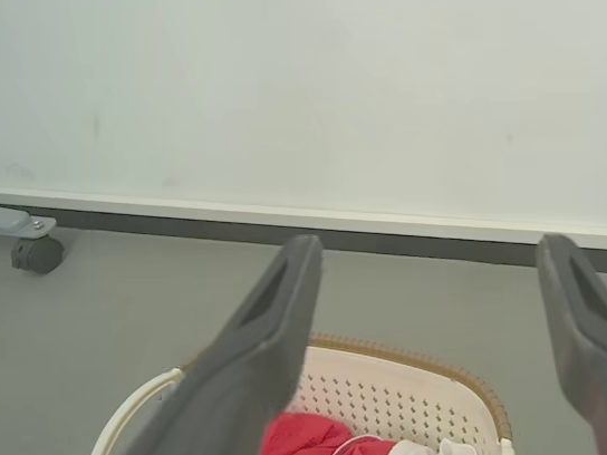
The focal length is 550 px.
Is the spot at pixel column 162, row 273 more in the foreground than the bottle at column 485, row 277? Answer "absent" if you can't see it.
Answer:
absent
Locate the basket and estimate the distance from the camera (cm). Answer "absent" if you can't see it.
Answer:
column 404, row 396, 48 cm
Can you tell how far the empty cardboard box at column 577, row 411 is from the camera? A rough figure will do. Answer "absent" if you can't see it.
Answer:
absent
